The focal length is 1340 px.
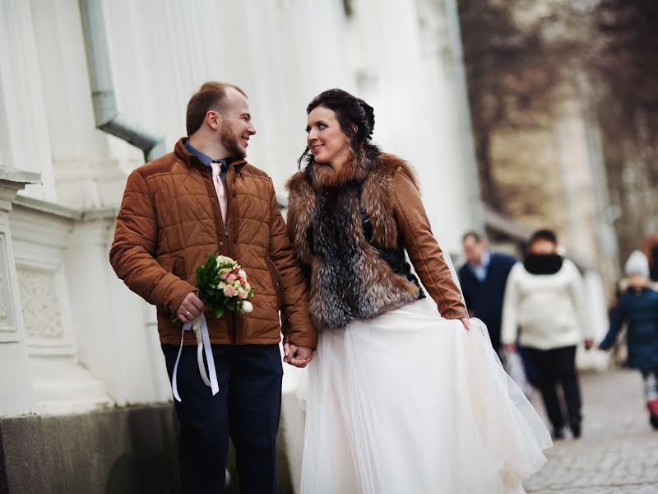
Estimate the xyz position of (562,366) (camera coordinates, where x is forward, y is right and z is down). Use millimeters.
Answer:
(12141, 2124, 1090)

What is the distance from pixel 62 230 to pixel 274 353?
216 cm

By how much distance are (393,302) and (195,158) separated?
111 centimetres

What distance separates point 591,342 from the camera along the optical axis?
12.1 meters

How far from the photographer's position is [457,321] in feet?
19.7

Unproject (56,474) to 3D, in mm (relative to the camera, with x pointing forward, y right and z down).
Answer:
(6030, -1228, 1024)

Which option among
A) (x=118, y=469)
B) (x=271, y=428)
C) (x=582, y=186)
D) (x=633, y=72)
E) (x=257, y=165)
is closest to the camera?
(x=271, y=428)

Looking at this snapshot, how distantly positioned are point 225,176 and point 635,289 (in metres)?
7.93

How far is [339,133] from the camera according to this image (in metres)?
6.12

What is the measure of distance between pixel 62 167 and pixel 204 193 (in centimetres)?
243

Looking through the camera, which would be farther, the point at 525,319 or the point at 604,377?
the point at 604,377

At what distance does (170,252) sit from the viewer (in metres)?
5.56

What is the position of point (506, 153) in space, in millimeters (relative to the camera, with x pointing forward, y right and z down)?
(39725, 5279, -2781)

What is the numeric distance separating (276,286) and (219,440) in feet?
2.48

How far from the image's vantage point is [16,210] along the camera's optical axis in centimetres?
668

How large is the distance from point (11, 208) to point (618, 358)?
2696 centimetres

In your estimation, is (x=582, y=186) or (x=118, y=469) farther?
(x=582, y=186)

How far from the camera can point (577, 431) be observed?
12085 mm

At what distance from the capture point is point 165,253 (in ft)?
18.3

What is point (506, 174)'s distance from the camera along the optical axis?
40.0m

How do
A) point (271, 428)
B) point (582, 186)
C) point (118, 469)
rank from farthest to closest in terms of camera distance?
point (582, 186) → point (118, 469) → point (271, 428)

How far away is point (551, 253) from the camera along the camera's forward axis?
12423 millimetres

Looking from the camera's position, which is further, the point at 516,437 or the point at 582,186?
the point at 582,186
